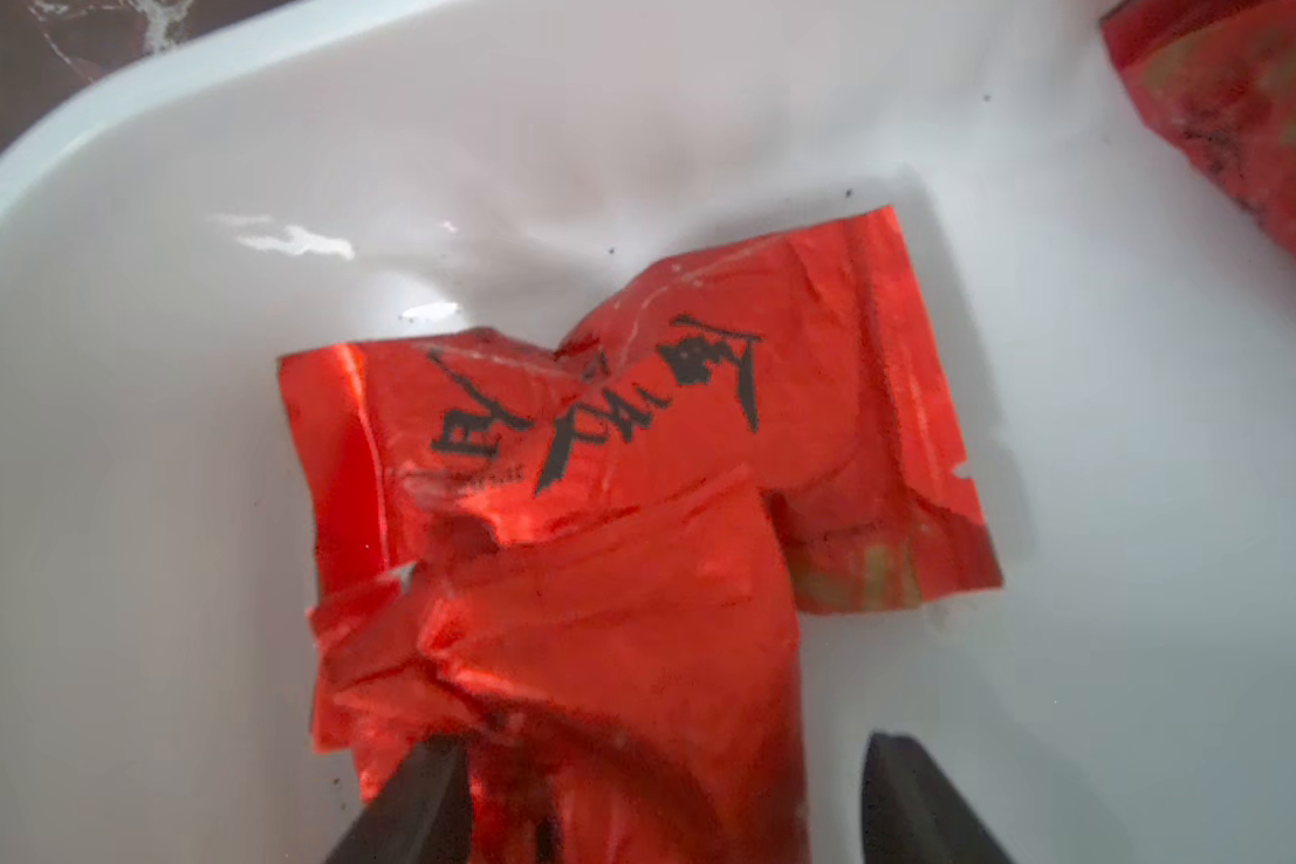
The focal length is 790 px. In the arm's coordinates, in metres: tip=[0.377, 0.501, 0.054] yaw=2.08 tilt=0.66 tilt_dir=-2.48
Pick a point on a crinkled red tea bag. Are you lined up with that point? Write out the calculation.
Crinkled red tea bag: at (471, 443)
Where the gripper would land if lowered vertically: (662, 778)
Offset right in the picture ≈ -0.026 m
Offset up in the picture ≈ 0.037 m
Picture right, in the arm's axes = (cos(yaw), sin(yaw)) = (cos(2.08), sin(2.08)) = (-0.487, 0.873)
Picture up, in the arm's axes = (-sin(yaw), cos(yaw)) = (-0.873, -0.487)
Move = offset right · picture right + offset up · picture up = -0.026 · (-0.487, 0.873) + 0.037 · (-0.873, -0.487) = (-0.020, -0.041) m
New position = tip + move = (0.377, 0.501) + (-0.020, -0.041) = (0.357, 0.460) m
Distance to move = √((-0.020)² + (-0.041)²) = 0.046 m
Lined up (within 0.02 m)? 0.046 ≥ 0.02, so no
